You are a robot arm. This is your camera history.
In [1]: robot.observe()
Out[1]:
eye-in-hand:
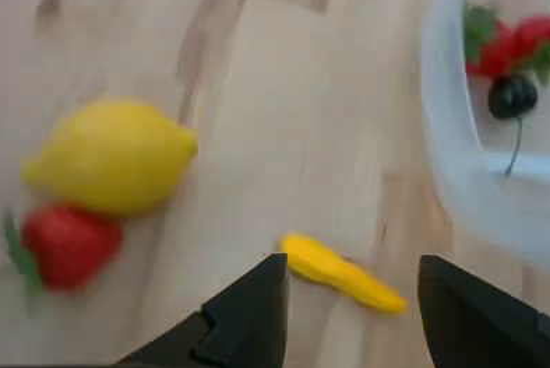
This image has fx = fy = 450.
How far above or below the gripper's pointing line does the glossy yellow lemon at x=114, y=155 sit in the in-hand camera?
The TCP, moving up or down in the tool frame to center on the glossy yellow lemon at x=114, y=155, needs to go 0.4 inches up.
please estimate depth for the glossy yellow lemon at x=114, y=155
The photo places the glossy yellow lemon at x=114, y=155 at a depth of 6.9 inches.
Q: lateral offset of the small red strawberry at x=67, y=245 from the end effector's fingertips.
Measured left/right from the fingertips, the small red strawberry at x=67, y=245 sits 4.2 inches to the left.
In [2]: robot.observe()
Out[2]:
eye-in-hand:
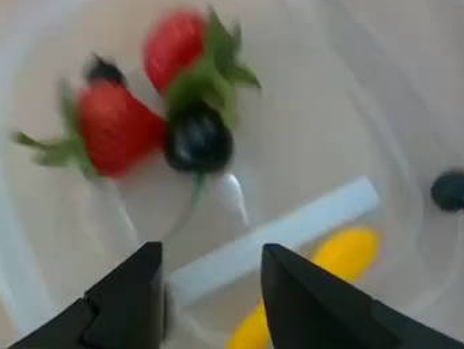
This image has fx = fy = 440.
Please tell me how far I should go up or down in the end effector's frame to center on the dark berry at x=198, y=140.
In the tool frame, the up-or-down offset from the tool line to the dark berry at x=198, y=140 is 0.7 inches up.
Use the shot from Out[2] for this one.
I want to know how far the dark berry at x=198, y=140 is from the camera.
Along the camera's viewing axis, the dark berry at x=198, y=140 is 5.9 inches out.
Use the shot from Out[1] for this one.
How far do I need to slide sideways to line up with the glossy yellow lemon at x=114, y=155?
The side-to-side move that centers the gripper on the glossy yellow lemon at x=114, y=155 is 3.5 inches to the left.
